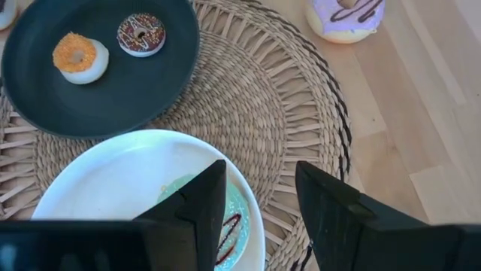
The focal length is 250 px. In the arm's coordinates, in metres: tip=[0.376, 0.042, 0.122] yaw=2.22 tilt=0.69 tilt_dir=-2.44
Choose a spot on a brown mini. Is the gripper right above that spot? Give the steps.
Brown mini: at (140, 34)
Going straight down, the gripper lands at: (256, 197)
Offset right in the image: about -0.118 m
Offset up in the image: about 0.161 m
Image right, in the arm's axes = (cos(yaw), sin(yaw)) = (cos(2.22), sin(2.22)) = (-0.605, 0.797)
Image up, in the arm's axes = (-sin(yaw), cos(yaw)) = (-0.797, -0.605)
Move = offset right * image right + offset up * image up = -0.118 * (-0.605, 0.797) + 0.161 * (-0.797, -0.605) = (-0.057, -0.191) m
Target = tip + move = (0.376, 0.042) + (-0.057, -0.191) = (0.319, -0.149) m
Distance to move = sqrt((-0.057)^2 + (-0.191)^2) = 0.199 m
Lined up (within 0.02 m)? 0.199 >= 0.02, so no
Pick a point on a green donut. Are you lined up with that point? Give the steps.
Green donut: at (234, 220)
Going straight down, the gripper lands at: (256, 197)
Offset right in the image: about -0.019 m
Offset up in the image: about -0.020 m
Image right, in the arm's axes = (cos(yaw), sin(yaw)) = (cos(2.22), sin(2.22)) = (-0.605, 0.797)
Image up, in the arm's axes = (-sin(yaw), cos(yaw)) = (-0.797, -0.605)
Move = offset right * image right + offset up * image up = -0.019 * (-0.605, 0.797) + (-0.020) * (-0.797, -0.605) = (0.027, -0.003) m
Target = tip + move = (0.376, 0.042) + (0.027, -0.003) = (0.403, 0.039) m
Distance to move = sqrt(0.027^2 + (-0.003)^2) = 0.027 m
Lined up (within 0.02 m)? 0.027 >= 0.02, so no
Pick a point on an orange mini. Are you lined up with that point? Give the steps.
Orange mini: at (75, 54)
Going straight down, the gripper lands at: (256, 197)
Offset right in the image: about -0.174 m
Offset up in the image: about 0.131 m
Image right, in the arm's axes = (cos(yaw), sin(yaw)) = (cos(2.22), sin(2.22)) = (-0.605, 0.797)
Image up, in the arm's axes = (-sin(yaw), cos(yaw)) = (-0.797, -0.605)
Move = offset right * image right + offset up * image up = -0.174 * (-0.605, 0.797) + 0.131 * (-0.797, -0.605) = (0.001, -0.218) m
Target = tip + move = (0.376, 0.042) + (0.001, -0.218) = (0.377, -0.176) m
Distance to move = sqrt(0.001^2 + (-0.218)^2) = 0.218 m
Lined up (within 0.02 m)? 0.218 >= 0.02, so no
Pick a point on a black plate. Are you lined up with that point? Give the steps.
Black plate: at (98, 105)
Going straight down, the gripper lands at: (256, 197)
Offset right in the image: about -0.160 m
Offset up in the image: about 0.089 m
Image right, in the arm's axes = (cos(yaw), sin(yaw)) = (cos(2.22), sin(2.22)) = (-0.605, 0.797)
Image up, in the arm's axes = (-sin(yaw), cos(yaw)) = (-0.797, -0.605)
Move = offset right * image right + offset up * image up = -0.160 * (-0.605, 0.797) + 0.089 * (-0.797, -0.605) = (0.026, -0.181) m
Target = tip + move = (0.376, 0.042) + (0.026, -0.181) = (0.402, -0.139) m
Distance to move = sqrt(0.026^2 + (-0.181)^2) = 0.183 m
Lined up (within 0.02 m)? 0.183 >= 0.02, so no
